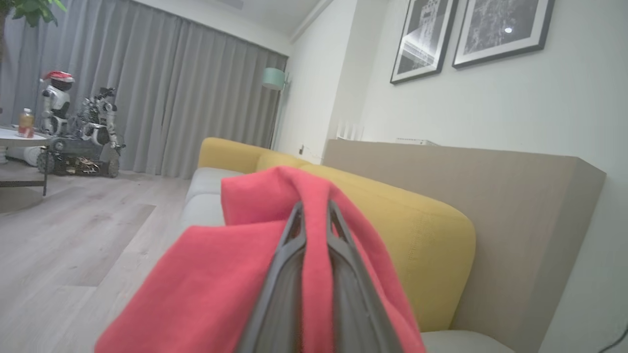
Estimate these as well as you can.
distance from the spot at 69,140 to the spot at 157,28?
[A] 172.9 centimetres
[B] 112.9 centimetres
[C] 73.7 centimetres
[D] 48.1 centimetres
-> [A]
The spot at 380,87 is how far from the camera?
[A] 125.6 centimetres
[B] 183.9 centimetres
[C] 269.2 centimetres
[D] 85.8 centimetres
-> [B]
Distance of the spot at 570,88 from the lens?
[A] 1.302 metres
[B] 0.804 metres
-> [B]
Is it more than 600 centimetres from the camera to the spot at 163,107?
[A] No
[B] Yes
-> [A]
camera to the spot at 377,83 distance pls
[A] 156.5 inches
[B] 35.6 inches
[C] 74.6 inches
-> [C]
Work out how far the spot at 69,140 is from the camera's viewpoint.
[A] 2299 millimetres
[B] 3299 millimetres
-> [A]
